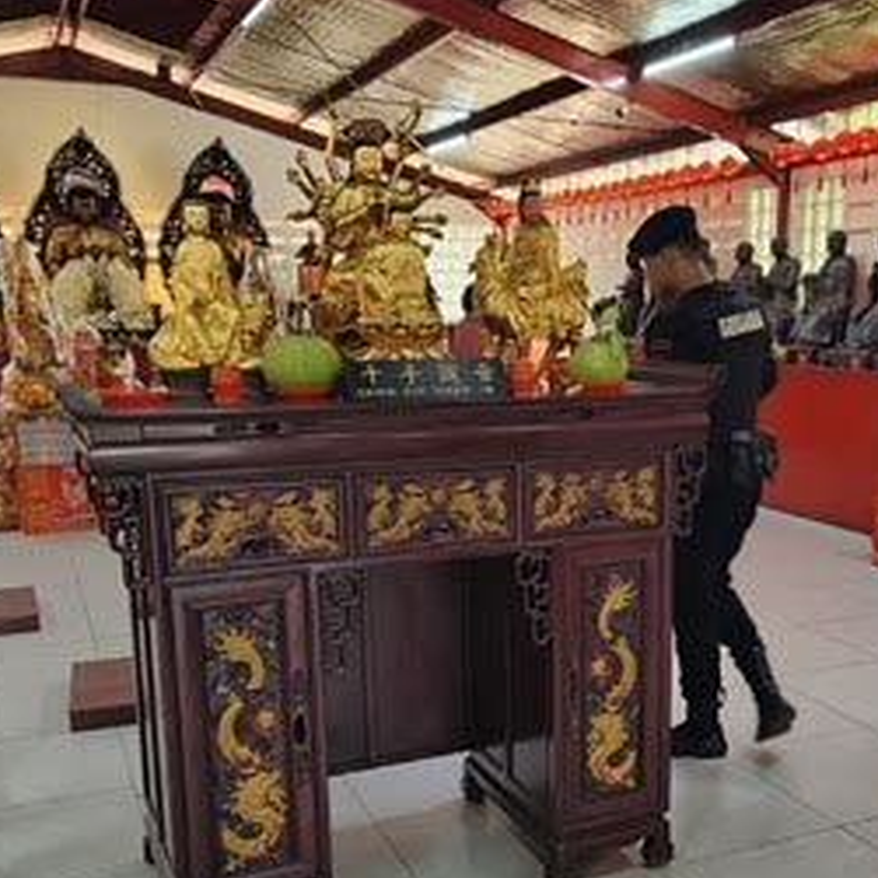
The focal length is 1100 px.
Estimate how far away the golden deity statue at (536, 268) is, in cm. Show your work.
Edges: (496, 219), (572, 344)
Real size ≈ 31.4 cm
Apparent size = √((572 - 496)² + (344 - 219)²) = 146 px
Distance = focal length × real size / apparent size = 1100 × 31.4 / 146 = 236.6 cm
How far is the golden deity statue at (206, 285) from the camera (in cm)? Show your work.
Edges: (203, 199), (168, 371)
Real size ≈ 31.7 cm
Apparent size = √((203 - 168)² + (371 - 199)²) = 176 px
Distance = focal length × real size / apparent size = 1100 × 31.7 / 176 = 198.1 cm
